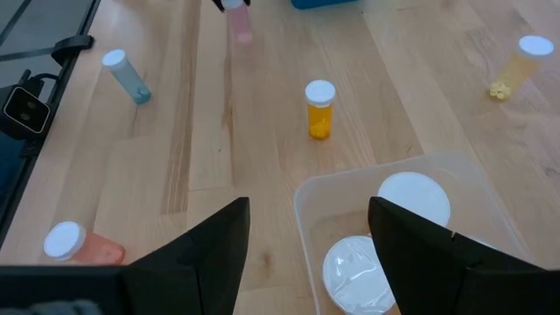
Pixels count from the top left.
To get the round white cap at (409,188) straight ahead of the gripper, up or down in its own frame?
Down
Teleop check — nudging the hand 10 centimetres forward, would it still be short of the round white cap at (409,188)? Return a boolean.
False
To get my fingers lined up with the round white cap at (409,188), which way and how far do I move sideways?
Right: 7.3 centimetres
